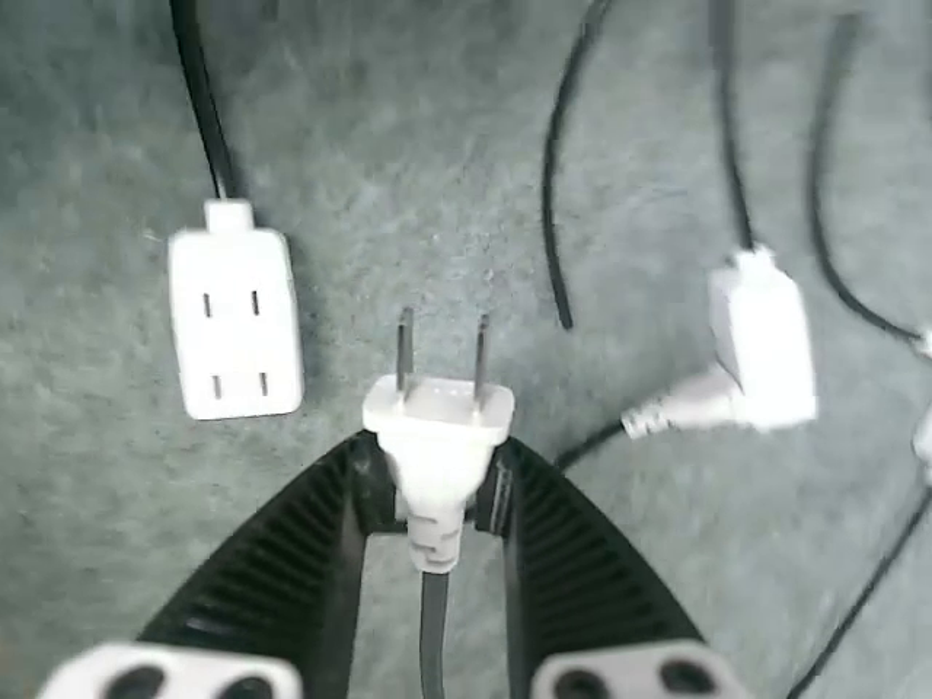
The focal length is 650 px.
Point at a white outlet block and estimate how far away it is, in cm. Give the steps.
Location: (235, 324)
Edges: (225, 202), (242, 415)
Size in the image = sqrt((242 - 225)^2 + (415 - 202)^2) = 214 px
Real size: about 5.6 cm
Depth = focal length * real size / size in the image = 650 * 5.6 / 214 = 17.0 cm
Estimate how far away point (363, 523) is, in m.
0.12
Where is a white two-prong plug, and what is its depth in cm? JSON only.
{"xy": [437, 420], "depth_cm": 12.6}
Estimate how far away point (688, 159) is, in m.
0.20
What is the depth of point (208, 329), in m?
0.17
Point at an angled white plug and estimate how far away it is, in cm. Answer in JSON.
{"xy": [696, 402], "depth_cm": 21.8}
